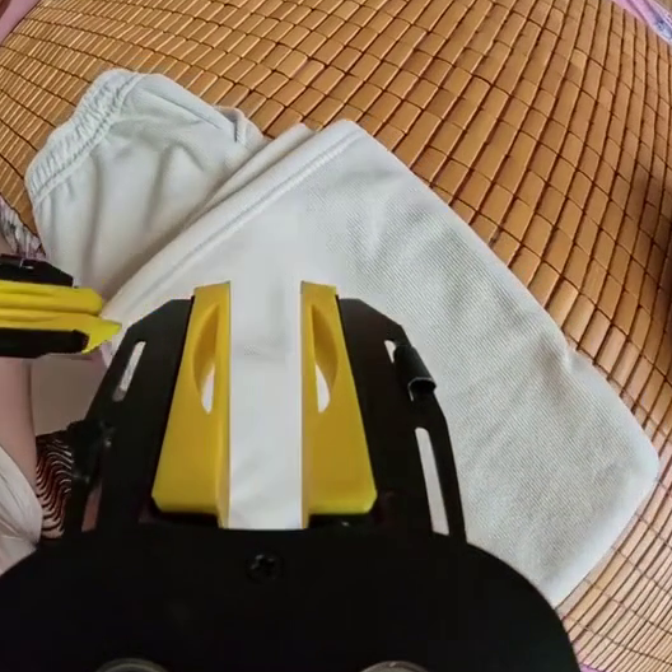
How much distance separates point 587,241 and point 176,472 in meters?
0.39

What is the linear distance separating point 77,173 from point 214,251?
17.8 centimetres

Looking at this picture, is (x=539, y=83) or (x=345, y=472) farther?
(x=539, y=83)

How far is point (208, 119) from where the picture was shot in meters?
0.25

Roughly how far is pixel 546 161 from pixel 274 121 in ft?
0.93

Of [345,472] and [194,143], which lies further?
[194,143]

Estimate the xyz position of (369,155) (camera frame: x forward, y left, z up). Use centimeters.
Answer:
(26.4, -3.1, 14.3)

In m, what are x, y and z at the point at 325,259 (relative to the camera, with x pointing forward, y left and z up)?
(0.259, 0.007, 0.056)

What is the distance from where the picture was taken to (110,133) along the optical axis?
256mm

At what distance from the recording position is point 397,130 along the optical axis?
31.1 centimetres

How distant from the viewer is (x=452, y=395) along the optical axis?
25.9 centimetres

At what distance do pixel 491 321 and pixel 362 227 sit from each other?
12.0 cm

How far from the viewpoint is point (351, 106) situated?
0.31 meters

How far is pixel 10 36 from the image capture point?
0.34m

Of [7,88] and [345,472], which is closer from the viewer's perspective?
[345,472]

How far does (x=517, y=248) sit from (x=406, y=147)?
0.14m

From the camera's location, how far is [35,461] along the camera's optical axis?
321 millimetres

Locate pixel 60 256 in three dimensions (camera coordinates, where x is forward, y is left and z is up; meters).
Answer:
(0.256, 0.251, 0.068)

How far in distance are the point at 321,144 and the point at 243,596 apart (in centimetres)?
28.7

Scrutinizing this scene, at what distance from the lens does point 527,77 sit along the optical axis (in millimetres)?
316

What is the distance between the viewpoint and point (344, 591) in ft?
0.15
